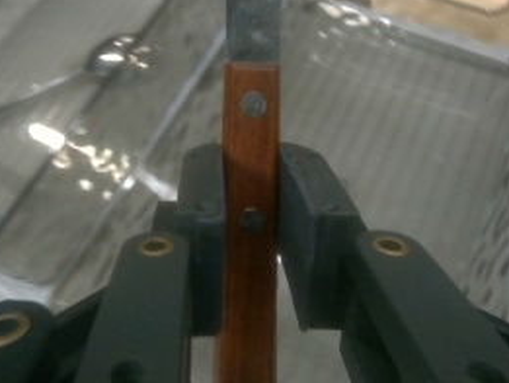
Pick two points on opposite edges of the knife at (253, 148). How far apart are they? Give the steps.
Real size ≈ 1.1 cm
Edges: (223, 147), (278, 149)
Size in pixels = sqrt((278 - 223)^2 + (149 - 147)^2) = 55 px
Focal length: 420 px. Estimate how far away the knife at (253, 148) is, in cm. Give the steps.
Depth = focal length * real size / size in pixels = 420 * 1.1 / 55 = 8.4 cm
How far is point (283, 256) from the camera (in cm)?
8.7
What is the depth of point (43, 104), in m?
0.290
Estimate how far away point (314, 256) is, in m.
0.071
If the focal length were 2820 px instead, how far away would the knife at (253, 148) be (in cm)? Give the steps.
Depth = focal length * real size / size in pixels = 2820 * 1.1 / 55 = 56.4 cm
